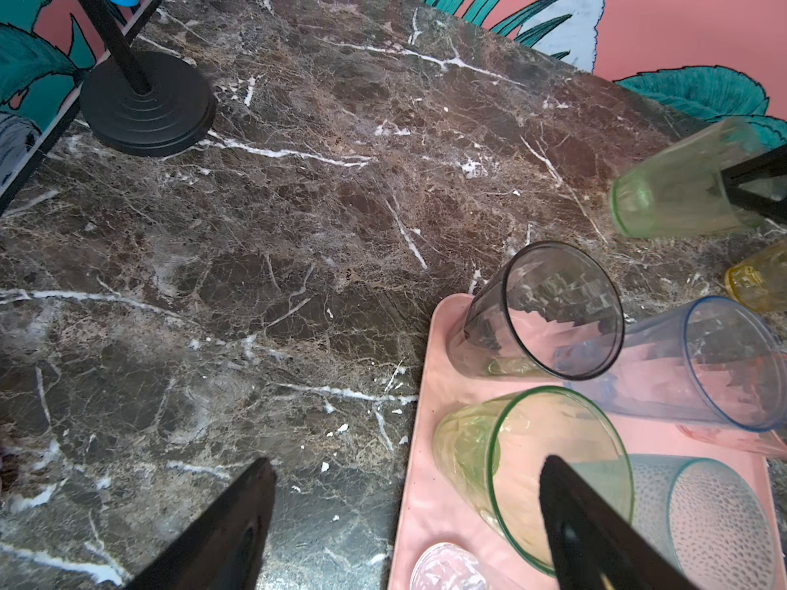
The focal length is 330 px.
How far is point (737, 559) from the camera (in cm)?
20.4
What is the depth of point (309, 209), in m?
0.344
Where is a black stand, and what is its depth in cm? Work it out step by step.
Position in the image: (146, 97)
Edges: (94, 133), (154, 51)
Apparent size = sqrt((154 - 94)**2 + (133 - 51)**2) = 102 px
True size ~ 10.4 cm
Depth = focal length * true size / apparent size = 330 * 10.4 / 102 = 33.6 cm
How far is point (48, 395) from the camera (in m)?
0.252
